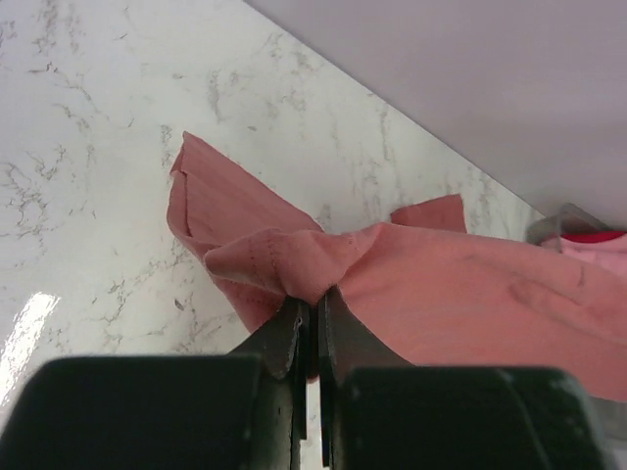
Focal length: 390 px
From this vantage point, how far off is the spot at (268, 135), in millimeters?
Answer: 530 mm, roughly.
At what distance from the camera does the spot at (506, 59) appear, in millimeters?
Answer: Close to 505 mm.
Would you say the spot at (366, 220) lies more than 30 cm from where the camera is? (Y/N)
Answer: Y
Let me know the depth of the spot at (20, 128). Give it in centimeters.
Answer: I'd say 38.9 cm.
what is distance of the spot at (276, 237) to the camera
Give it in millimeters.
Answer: It's about 139 mm away.
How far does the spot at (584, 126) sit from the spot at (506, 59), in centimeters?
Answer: Estimated: 17.8 cm.
